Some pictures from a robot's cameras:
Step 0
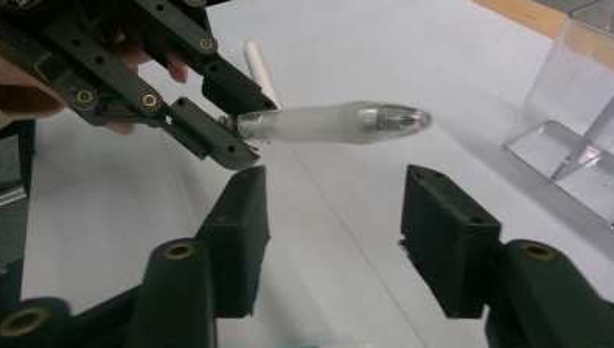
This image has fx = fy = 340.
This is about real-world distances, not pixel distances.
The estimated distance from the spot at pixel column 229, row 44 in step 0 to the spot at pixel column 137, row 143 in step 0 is 16.7cm.
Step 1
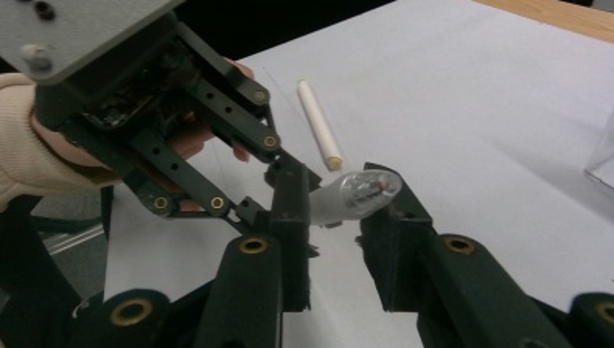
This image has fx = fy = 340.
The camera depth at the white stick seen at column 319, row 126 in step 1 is 31.9cm.
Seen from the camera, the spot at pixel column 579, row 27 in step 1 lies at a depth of 39.7cm.
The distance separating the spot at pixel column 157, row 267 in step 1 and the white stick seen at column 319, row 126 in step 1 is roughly 18.2cm.
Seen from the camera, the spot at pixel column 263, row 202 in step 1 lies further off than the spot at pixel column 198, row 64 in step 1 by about 12.0cm.
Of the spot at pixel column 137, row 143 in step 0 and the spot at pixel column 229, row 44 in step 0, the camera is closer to the spot at pixel column 137, row 143 in step 0.
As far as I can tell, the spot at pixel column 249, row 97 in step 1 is 15.5cm from the camera.
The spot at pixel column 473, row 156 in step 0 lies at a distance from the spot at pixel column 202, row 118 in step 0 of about 20.5cm.
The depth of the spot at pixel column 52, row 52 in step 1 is 10.4cm.
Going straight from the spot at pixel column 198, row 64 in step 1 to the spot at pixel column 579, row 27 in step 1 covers 45.9cm.
